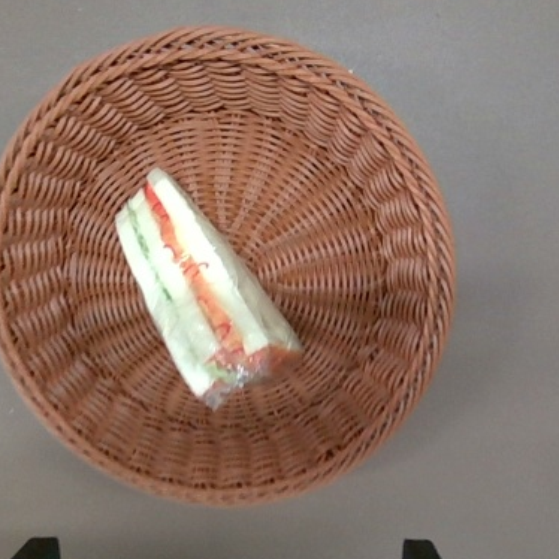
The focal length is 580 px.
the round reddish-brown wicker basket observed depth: 354 mm
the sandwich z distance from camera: 309 mm
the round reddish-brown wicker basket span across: 288 mm
